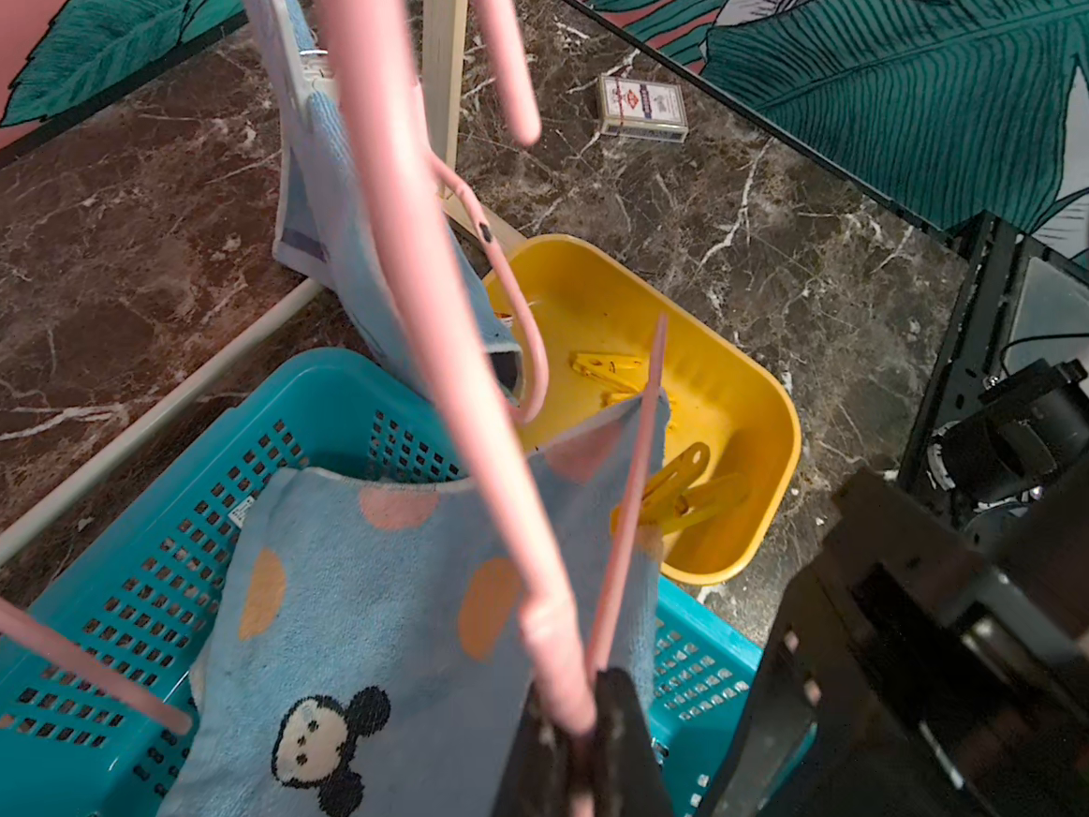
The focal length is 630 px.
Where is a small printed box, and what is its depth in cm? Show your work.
Pixel: (642, 108)
Endpoints: (601, 105), (684, 113)
Apparent size = sqrt((684 - 601)**2 + (113 - 105)**2) = 83 px
Real size ~ 8.7 cm
Depth = focal length * real size / apparent size = 630 * 8.7 / 83 = 66.0 cm
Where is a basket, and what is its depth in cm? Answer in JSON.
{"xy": [12, 807], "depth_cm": 27.9}
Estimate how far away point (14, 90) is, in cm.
50.0
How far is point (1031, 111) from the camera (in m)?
0.606
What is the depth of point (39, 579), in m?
0.366
